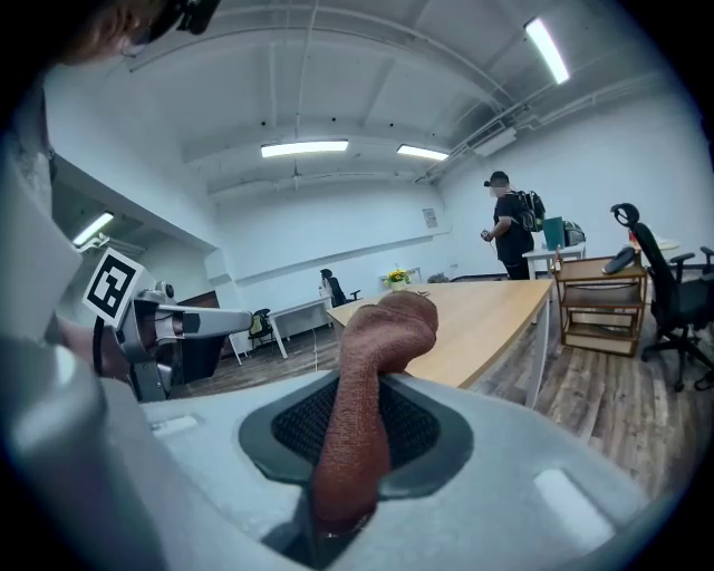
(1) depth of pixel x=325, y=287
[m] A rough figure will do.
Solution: 3.00
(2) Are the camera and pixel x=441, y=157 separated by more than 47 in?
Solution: yes
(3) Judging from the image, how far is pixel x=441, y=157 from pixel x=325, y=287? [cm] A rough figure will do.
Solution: 347
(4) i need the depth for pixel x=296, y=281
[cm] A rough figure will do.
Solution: 319
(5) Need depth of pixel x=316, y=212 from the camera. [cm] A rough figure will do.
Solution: 325
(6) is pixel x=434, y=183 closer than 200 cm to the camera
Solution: no
